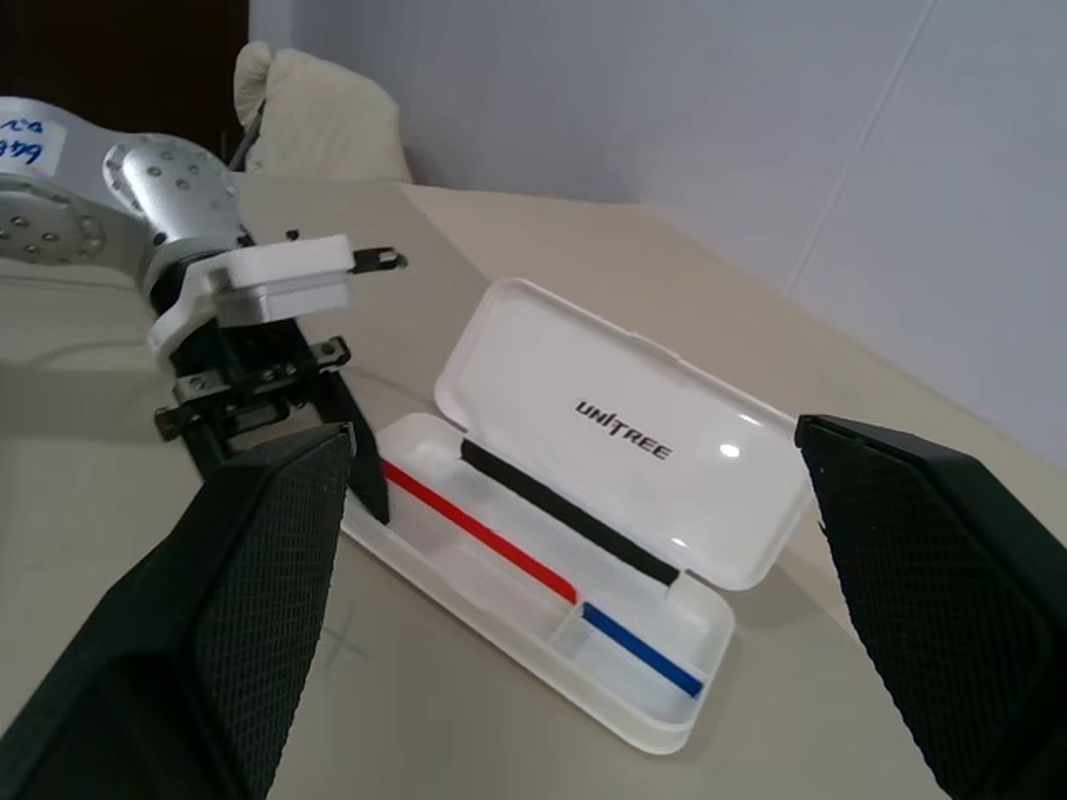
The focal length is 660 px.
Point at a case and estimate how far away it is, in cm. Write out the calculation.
Position in the image: (642, 462)
Edge pixels: (410, 415), (725, 589)
Apparent size = sqrt((725 - 410)^2 + (589 - 415)^2) = 360 px
Real size: about 18.6 cm
Depth = focal length * real size / apparent size = 660 * 18.6 / 360 = 34.1 cm
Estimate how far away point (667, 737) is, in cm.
24.3
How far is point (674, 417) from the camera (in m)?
0.306
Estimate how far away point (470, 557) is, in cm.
30.2
